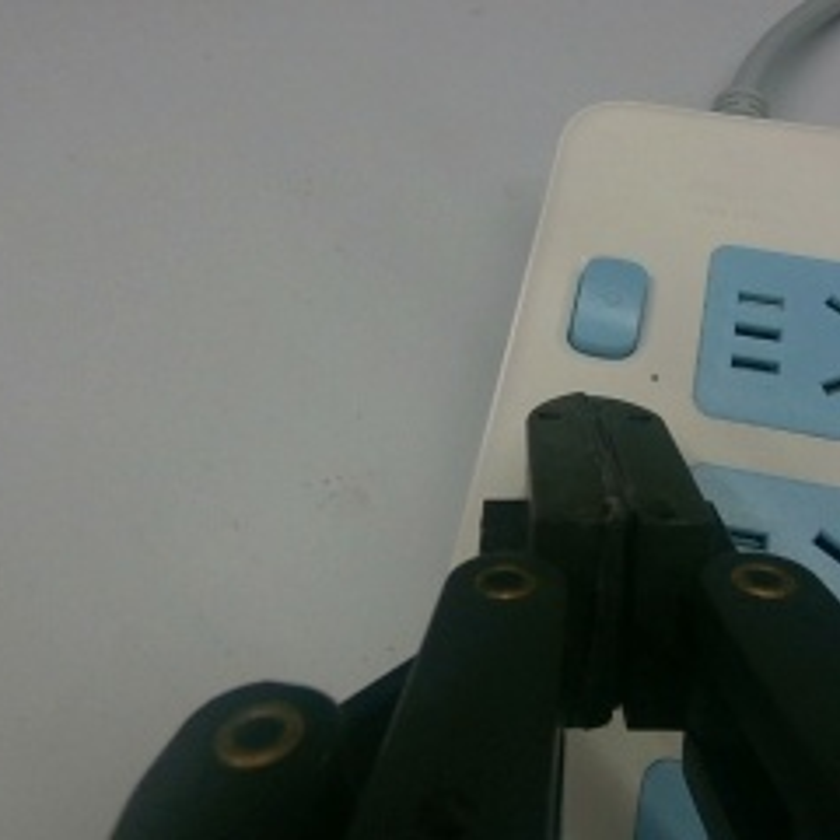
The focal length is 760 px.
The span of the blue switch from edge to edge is 1.1 centimeters.
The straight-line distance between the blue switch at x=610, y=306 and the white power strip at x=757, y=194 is 3.7 centimeters.
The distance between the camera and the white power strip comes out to 13.8 centimeters.
